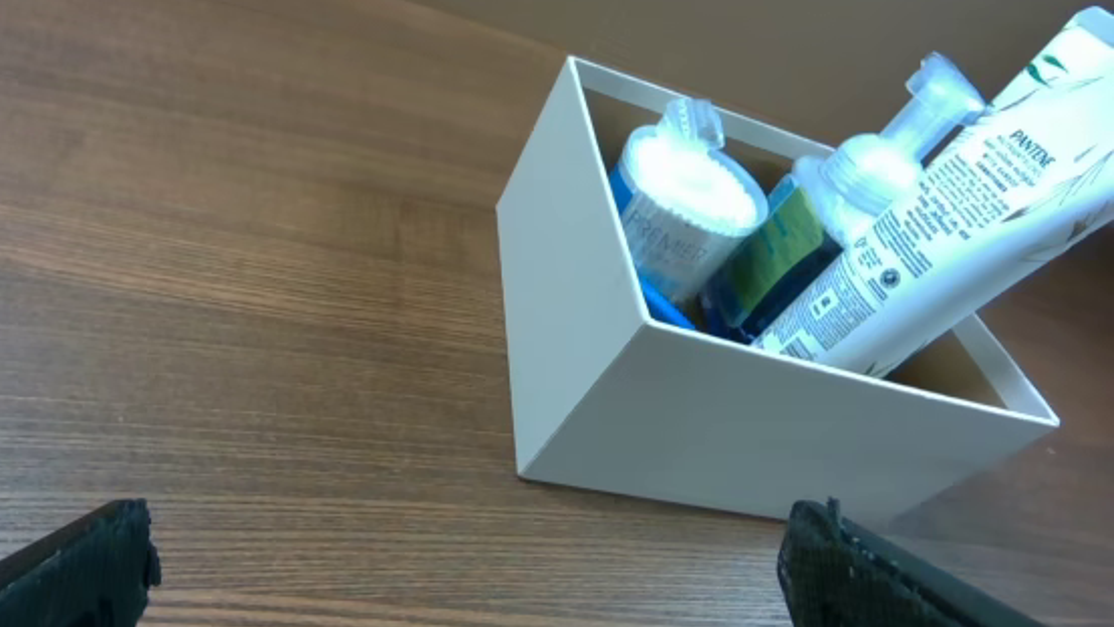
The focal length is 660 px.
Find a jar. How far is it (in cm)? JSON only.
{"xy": [691, 200], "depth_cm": 31.6}
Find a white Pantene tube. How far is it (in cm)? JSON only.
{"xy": [973, 192], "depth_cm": 24.4}
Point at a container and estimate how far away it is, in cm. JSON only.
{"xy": [601, 341], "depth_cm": 22.7}
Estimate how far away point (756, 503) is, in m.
0.291
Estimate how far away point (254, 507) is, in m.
0.229
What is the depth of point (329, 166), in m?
0.374
